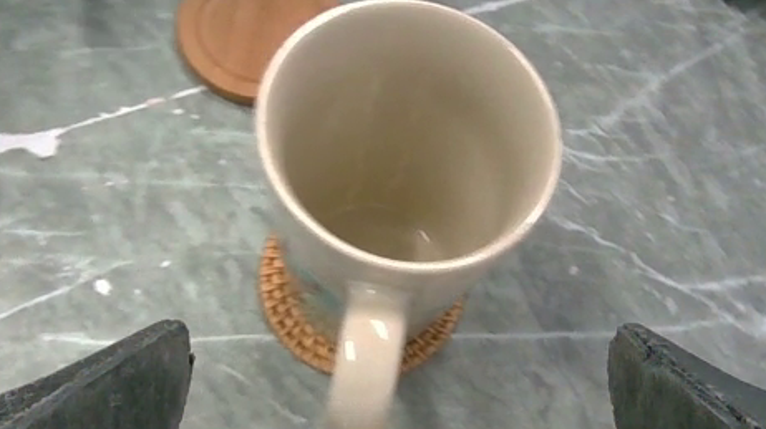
Estimate the straight-line distance from the gripper tips to the cream mug at (410, 146).
(a) 15 centimetres
(b) 23 centimetres

a

